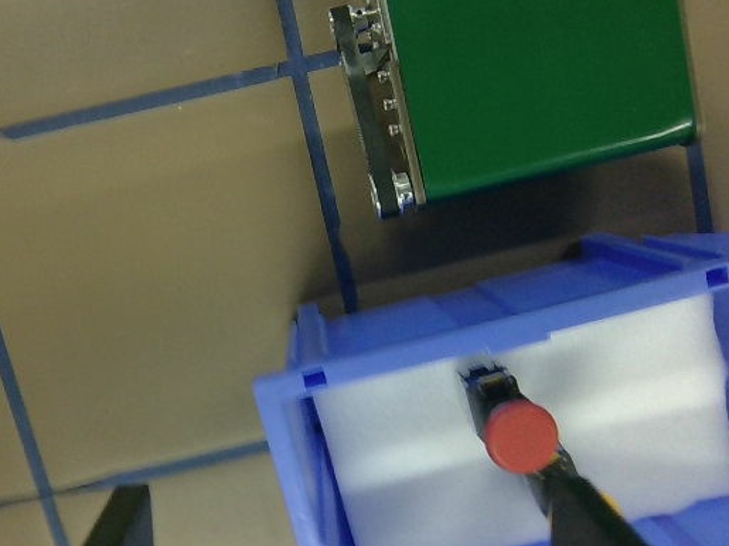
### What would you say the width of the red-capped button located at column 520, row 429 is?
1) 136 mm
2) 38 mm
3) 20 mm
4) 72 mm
2

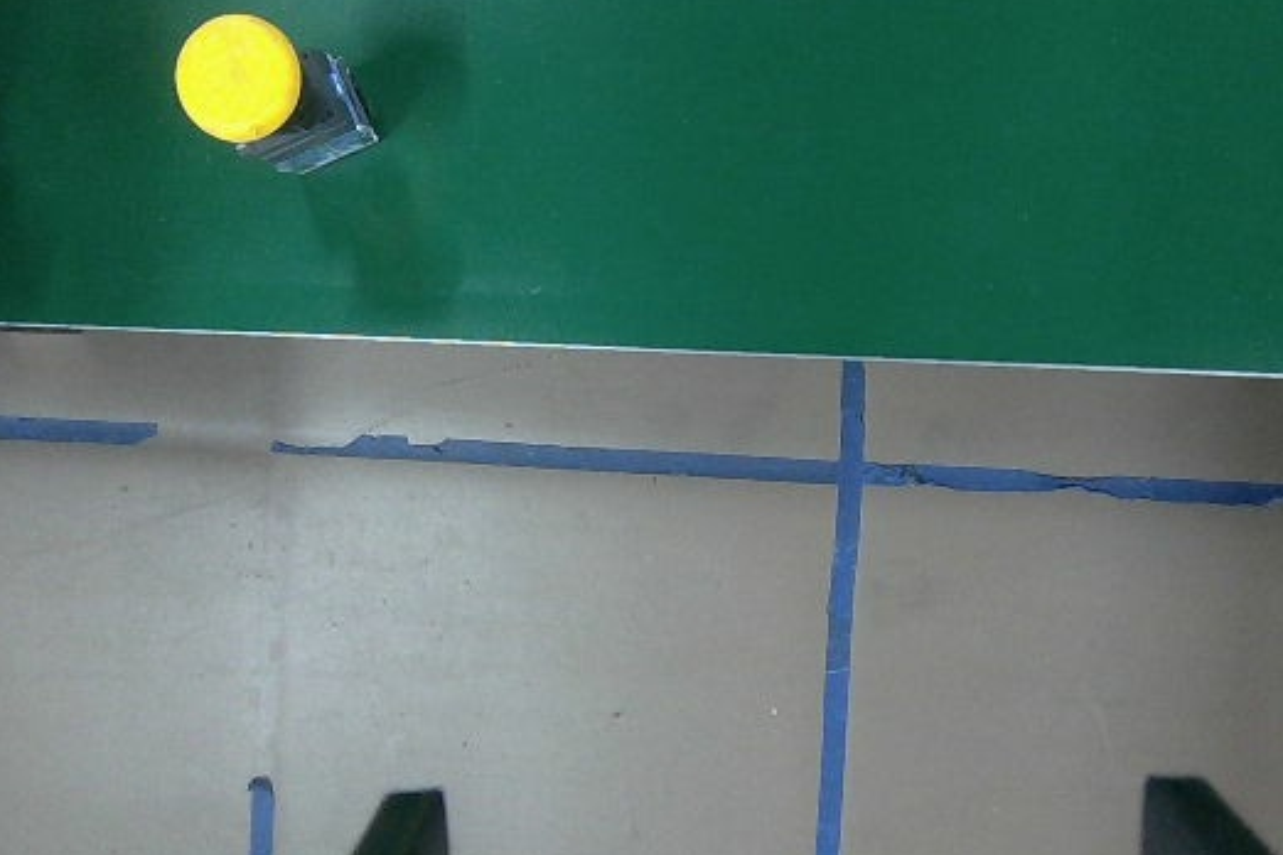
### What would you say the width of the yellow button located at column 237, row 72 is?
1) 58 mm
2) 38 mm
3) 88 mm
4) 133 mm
2

